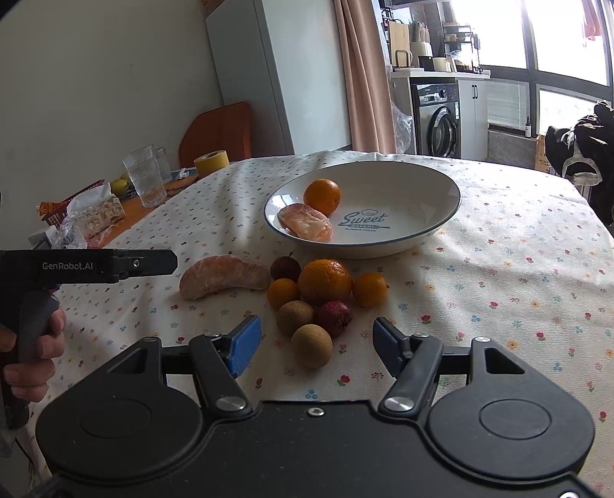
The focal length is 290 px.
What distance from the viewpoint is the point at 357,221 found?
12.20 inches

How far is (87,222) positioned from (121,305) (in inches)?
14.01

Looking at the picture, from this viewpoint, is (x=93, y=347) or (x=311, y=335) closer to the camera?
(x=311, y=335)

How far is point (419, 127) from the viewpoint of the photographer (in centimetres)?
151.3

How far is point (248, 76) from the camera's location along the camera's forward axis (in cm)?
103.8

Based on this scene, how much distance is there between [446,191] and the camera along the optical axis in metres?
0.282

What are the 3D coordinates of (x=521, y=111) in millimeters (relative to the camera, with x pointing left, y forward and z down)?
(-1904, 1881, -1307)

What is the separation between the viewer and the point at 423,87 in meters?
1.419

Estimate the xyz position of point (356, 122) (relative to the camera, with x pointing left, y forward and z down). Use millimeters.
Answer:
(-186, 1197, -593)

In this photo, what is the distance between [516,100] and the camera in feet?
6.107

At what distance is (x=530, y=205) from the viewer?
27.9 cm

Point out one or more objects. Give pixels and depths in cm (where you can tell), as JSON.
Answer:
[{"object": "peeled segment", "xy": [306, 226], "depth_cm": 26.9}, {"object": "white plate", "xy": [441, 215]}, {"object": "flowered cloth", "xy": [518, 291], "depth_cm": 18.5}]

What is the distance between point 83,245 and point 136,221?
13.4 centimetres

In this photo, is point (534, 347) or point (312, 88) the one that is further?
point (312, 88)

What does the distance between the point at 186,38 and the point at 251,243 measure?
143.0cm

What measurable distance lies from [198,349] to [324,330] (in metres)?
0.103

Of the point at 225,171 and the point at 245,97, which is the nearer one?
the point at 225,171

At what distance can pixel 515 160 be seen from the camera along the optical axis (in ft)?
6.744
